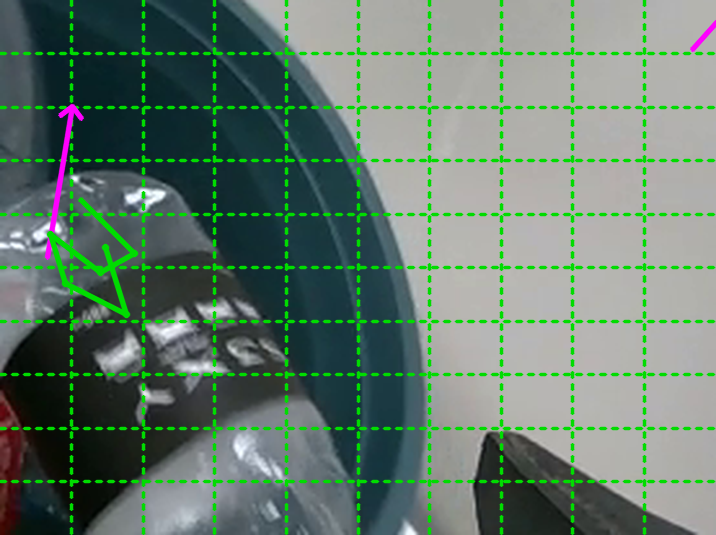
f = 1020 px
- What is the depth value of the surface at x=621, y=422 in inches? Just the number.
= 24.9
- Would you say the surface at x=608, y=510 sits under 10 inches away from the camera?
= Yes
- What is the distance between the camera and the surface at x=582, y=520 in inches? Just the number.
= 4.3
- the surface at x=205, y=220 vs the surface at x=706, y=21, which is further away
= surface at x=706, y=21
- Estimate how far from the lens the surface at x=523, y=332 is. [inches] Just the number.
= 24.9
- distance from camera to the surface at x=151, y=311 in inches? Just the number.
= 8.3
